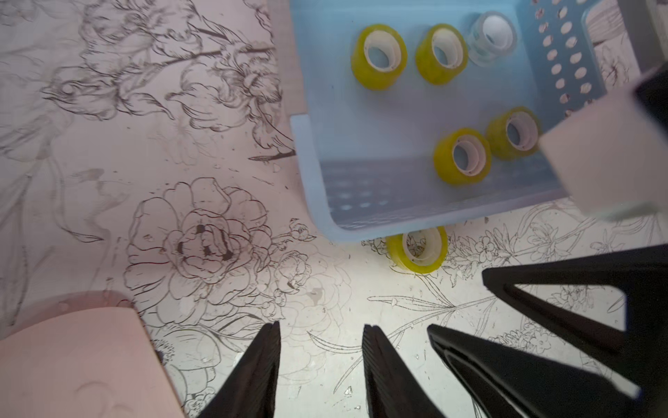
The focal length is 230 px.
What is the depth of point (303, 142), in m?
0.12
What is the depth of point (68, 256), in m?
0.17
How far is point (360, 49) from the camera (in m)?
0.20
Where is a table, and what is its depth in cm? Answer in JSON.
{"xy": [108, 217], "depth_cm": 17.3}
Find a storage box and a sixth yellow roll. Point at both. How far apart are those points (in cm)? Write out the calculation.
Storage box: pixel (311, 181), depth ≈ 11.7 cm
Sixth yellow roll: pixel (415, 266), depth ≈ 19.0 cm
Gap in the image plane ≈ 10.0 cm
Depth gap = 19.0 - 11.7 = 7.3 cm
Total distance = √(gap in the image plane² + depth gap²) = √(10.0² + 7.3²) = 12.4 cm
